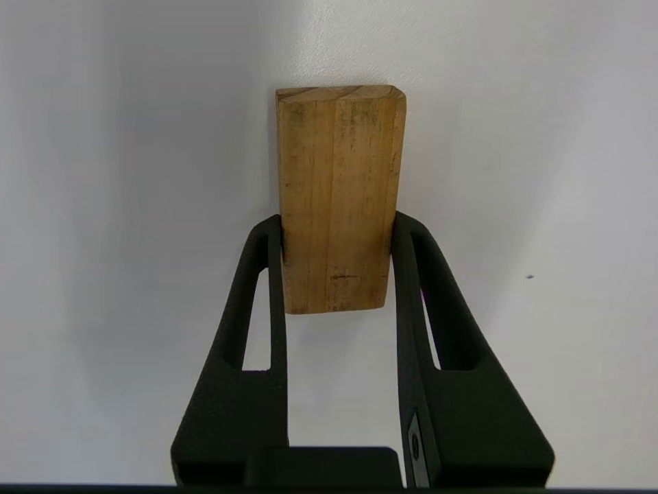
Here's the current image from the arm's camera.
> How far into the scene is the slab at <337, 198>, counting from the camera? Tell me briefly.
14.5 centimetres.
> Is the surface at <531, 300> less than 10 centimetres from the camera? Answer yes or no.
no
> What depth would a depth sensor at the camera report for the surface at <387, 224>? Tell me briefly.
15.2 centimetres from the camera.
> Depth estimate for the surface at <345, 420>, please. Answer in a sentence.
That's 21.0 centimetres.
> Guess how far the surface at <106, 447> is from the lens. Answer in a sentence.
That's 19.5 centimetres.
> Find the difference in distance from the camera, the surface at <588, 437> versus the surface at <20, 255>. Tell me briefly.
By about 10.7 centimetres.
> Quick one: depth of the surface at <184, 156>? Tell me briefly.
Depth: 14.1 centimetres.
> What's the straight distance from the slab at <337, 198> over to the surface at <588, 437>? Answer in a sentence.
I get 21.2 centimetres.
